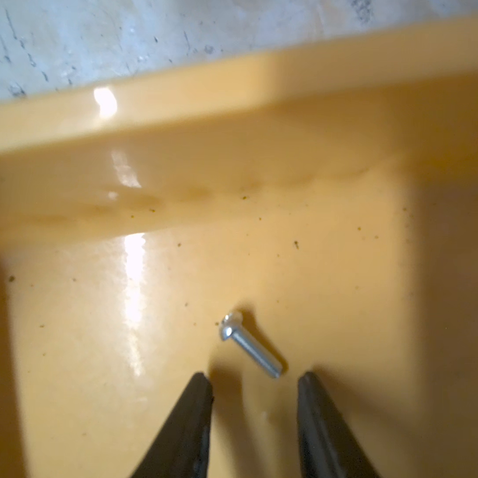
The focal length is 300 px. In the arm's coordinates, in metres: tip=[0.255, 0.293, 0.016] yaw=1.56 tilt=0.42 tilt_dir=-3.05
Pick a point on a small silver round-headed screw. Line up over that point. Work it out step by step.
Small silver round-headed screw: pixel (251, 349)
Where the gripper would land: (239, 385)
Gap right in the image ≈ 0.004 m
Gap up in the image ≈ 0.013 m
Image right, in the arm's axes = (cos(yaw), sin(yaw)) = (cos(1.56), sin(1.56)) = (0.011, 1.000)
Image up, in the arm's axes = (-sin(yaw), cos(yaw)) = (-1.000, 0.011)
Move = gap right * image right + gap up * image up = 0.004 * (0.011, 1.000) + 0.013 * (-1.000, 0.011) = (-0.013, 0.004) m
New position = tip + move = (0.255, 0.293) + (-0.013, 0.004) = (0.242, 0.297) m
Distance to move = sqrt((-0.013)^2 + 0.004^2) = 0.014 m
Lined up before moving (within 0.02 m)? 0.014 < 0.02, so yes
